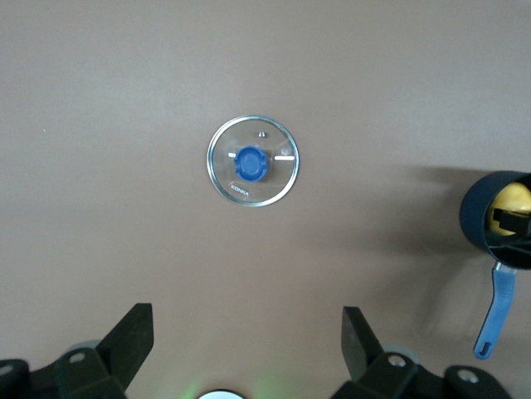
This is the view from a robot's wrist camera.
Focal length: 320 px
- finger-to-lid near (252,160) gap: 42 centimetres
